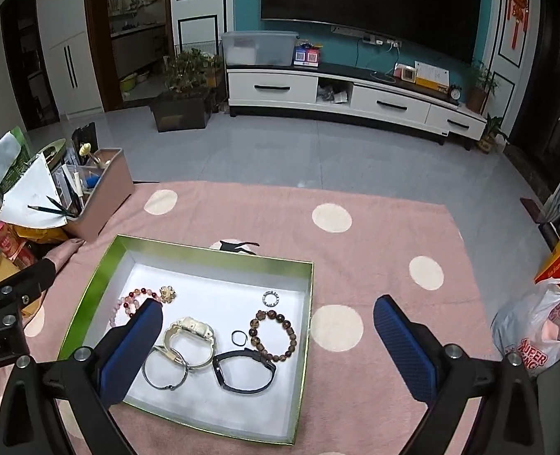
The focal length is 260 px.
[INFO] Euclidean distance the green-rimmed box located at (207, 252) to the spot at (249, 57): 156 cm
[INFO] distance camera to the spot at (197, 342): 29 cm
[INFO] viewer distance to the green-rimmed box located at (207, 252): 30 cm
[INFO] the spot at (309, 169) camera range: 131 cm
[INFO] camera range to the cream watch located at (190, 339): 29 cm
